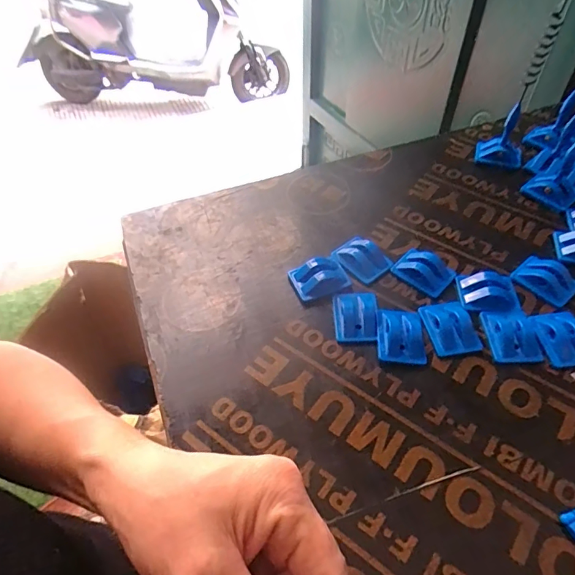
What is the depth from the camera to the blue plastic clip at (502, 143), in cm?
45.0
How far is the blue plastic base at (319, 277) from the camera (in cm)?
36.5
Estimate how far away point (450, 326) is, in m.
0.334
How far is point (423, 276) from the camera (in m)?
0.368
